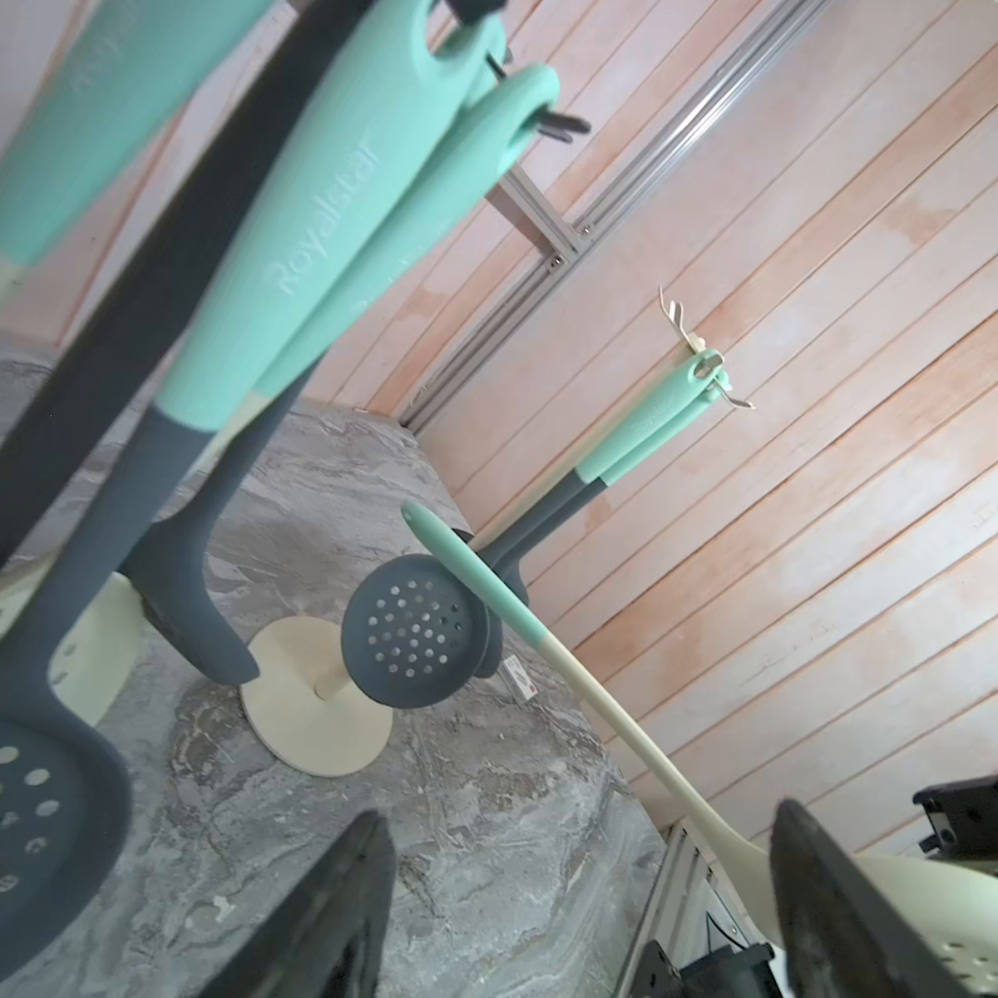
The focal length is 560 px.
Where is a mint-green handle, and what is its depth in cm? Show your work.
Location: (489, 136)
Endpoints: (263, 394), (548, 68)
Span in the image = √((548 - 263)² + (394 - 68)²) = 433 px
Physical span ≈ 10.1 cm
Distance from the camera = focal length · physical span / span in the image = 560 · 10.1 / 433 = 13.1 cm
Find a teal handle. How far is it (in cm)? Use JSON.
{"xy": [150, 46], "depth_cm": 10.6}
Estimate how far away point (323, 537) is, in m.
0.59
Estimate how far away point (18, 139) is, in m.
0.11
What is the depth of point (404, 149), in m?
0.11
